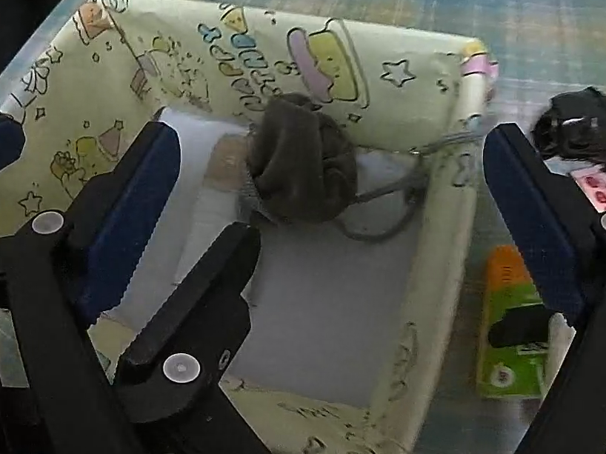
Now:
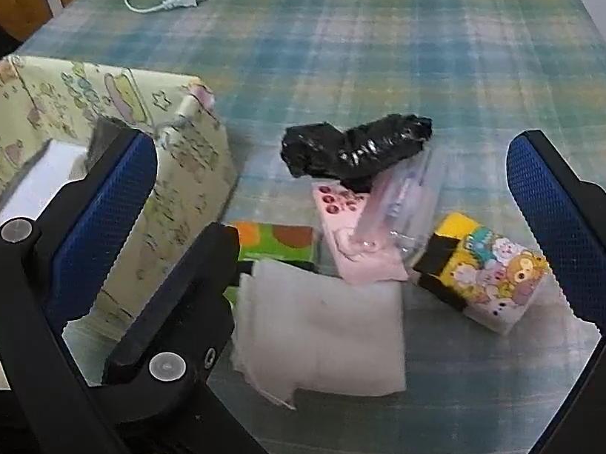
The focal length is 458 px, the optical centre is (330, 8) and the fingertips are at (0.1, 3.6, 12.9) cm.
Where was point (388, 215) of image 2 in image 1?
out of view
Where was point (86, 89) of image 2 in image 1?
[245, 49]
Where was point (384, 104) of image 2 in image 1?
out of view
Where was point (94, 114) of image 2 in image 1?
[254, 85]
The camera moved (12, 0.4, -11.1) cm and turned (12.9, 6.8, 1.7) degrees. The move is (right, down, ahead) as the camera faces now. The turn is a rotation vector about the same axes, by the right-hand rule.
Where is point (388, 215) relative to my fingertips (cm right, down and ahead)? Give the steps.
Match in image 1: out of view, so can't triangulate
Depth ≈ 25.2 cm
Right of the camera ≈ 3.5 cm
Down from the camera ≈ 12.4 cm
Offset = (right, down, depth) - fingertips = (3.5, 12.4, 25.2) - (0.1, 3.6, 12.9) = (3.4, 8.8, 12.3) cm
Between the fingers? no
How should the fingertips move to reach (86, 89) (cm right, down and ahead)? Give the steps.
Match in image 1: (245, 49)
Lens distortion: too large to triangulate
Depth ≈ 29.9 cm
Right of the camera ≈ -18.0 cm
Down from the camera ≈ 6.0 cm
Offset = (right, down, depth) - fingertips = (-18.0, 6.0, 29.9) - (0.1, 3.6, 12.9) = (-18.1, 2.4, 17.0) cm
Between the fingers? no
